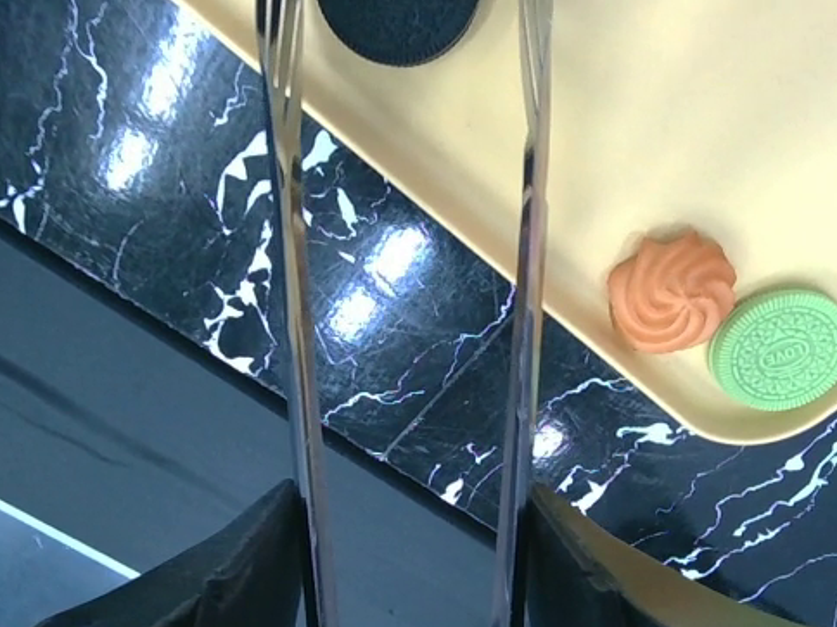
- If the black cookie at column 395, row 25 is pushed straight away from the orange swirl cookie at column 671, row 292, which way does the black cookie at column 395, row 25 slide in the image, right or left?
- left
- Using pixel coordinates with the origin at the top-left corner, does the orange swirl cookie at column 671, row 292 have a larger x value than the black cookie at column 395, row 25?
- yes
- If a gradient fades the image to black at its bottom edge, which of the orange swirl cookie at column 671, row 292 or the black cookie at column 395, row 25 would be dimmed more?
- the orange swirl cookie
